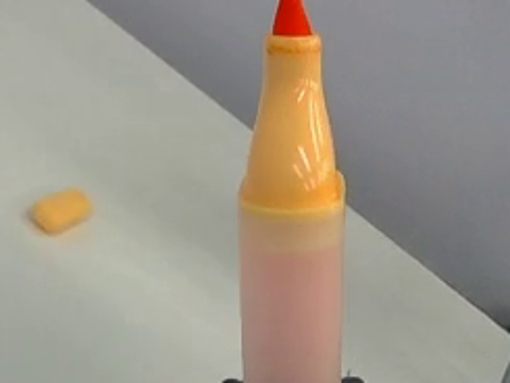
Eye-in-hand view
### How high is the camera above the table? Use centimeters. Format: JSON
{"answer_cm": 35.9}

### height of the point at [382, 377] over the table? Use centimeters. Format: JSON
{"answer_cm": 0.0}

